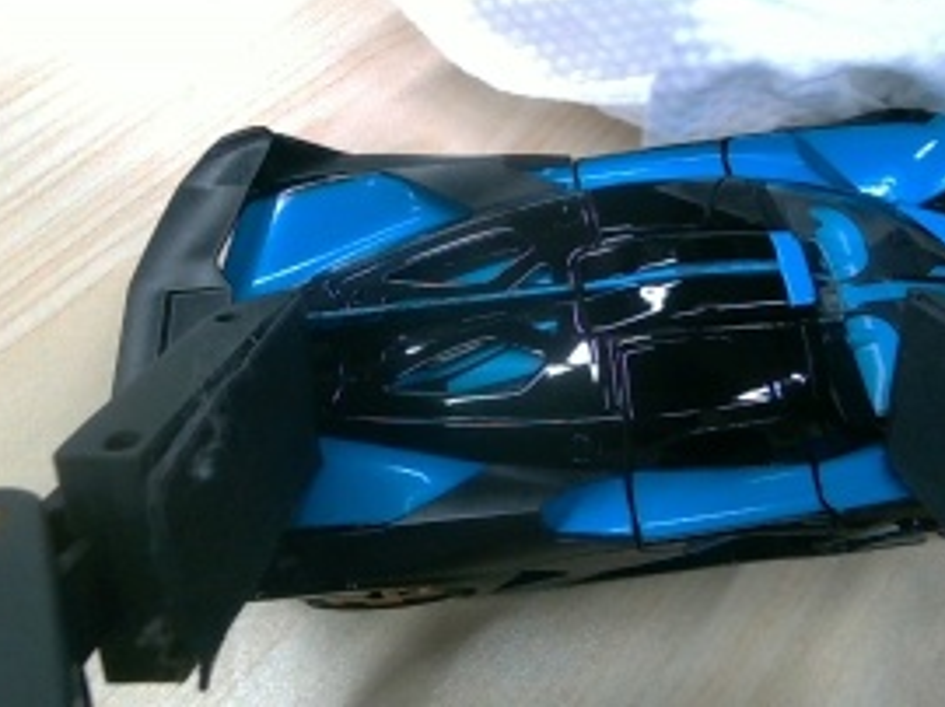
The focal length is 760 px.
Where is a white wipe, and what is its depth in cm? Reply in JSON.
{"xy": [712, 50], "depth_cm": 13.2}
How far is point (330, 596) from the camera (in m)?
0.10
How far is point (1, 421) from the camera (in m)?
0.13
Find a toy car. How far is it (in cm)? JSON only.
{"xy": [603, 327], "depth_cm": 10.0}
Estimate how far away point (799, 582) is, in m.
0.12
